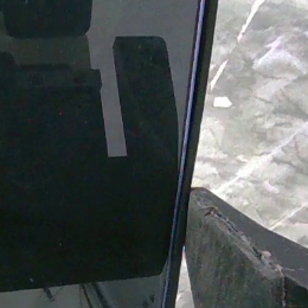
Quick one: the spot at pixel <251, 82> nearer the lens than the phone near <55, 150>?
No.
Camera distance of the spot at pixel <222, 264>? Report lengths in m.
I'd estimate 0.113 metres.
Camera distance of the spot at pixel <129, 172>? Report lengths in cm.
About 13.2 centimetres from the camera.
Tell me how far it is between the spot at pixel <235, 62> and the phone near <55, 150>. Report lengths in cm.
It's about 17.1 centimetres.
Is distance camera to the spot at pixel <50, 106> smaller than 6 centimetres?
No.
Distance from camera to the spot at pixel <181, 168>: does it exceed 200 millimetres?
No.
